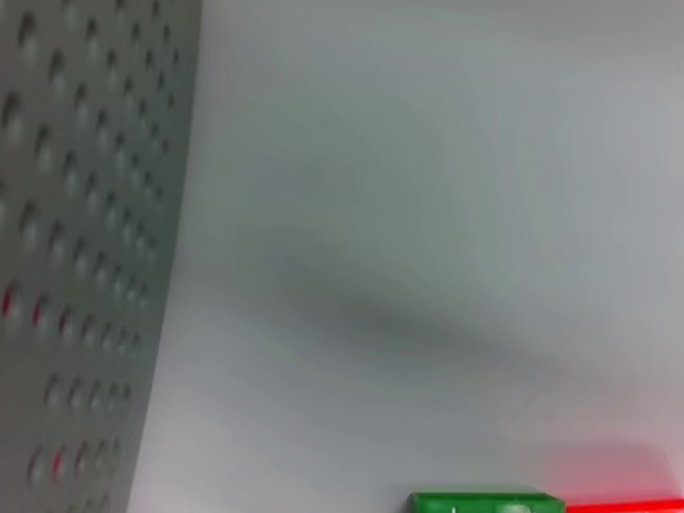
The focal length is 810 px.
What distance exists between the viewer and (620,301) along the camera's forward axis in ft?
0.664

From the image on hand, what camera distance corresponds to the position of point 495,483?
194 millimetres

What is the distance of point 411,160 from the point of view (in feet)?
0.682

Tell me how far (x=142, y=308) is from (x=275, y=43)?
0.283 feet

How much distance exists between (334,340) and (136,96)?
0.082 meters

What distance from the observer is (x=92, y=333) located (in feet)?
0.436

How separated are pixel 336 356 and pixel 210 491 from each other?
0.043 meters

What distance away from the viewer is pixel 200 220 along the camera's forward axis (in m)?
0.204

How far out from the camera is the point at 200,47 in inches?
8.36

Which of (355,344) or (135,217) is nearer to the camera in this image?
(135,217)

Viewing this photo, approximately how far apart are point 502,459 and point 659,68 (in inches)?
4.25

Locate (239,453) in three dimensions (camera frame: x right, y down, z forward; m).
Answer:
(-0.024, 0.047, 0.193)

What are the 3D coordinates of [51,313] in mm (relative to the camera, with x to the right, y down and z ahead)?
(-41, 8, 113)

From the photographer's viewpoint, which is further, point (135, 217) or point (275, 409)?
point (275, 409)

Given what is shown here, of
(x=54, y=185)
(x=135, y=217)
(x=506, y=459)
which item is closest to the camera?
(x=54, y=185)

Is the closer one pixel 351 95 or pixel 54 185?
pixel 54 185

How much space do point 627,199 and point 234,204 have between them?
99 millimetres

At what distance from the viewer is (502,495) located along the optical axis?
7.46 inches

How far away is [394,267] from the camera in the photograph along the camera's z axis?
0.665 ft

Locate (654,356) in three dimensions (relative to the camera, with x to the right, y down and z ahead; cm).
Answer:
(7.5, 2.4, 20.0)

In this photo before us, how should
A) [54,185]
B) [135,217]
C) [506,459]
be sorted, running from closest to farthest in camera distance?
[54,185] < [135,217] < [506,459]

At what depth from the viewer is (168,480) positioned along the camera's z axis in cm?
19.1

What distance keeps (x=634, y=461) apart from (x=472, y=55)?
4.26 inches
